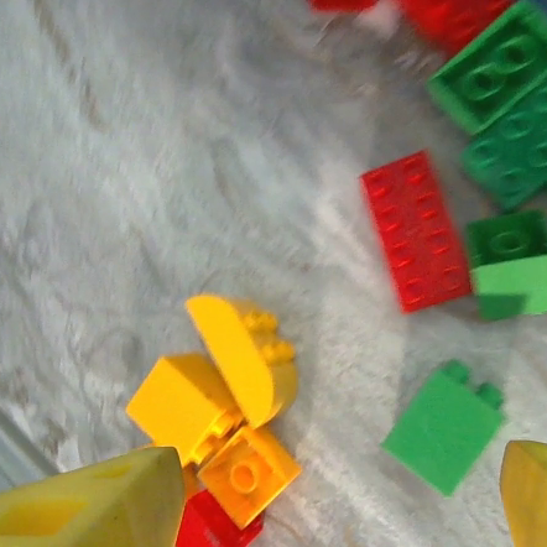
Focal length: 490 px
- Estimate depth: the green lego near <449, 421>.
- Maybe 0.181m.
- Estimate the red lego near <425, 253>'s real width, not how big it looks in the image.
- My estimate is 0.029m.
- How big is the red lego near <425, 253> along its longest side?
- Around 0.063m long.
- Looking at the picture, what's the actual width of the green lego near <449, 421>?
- Around 0.031m, I'd say.
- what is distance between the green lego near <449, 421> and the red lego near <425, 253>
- The distance is about 0.067m.
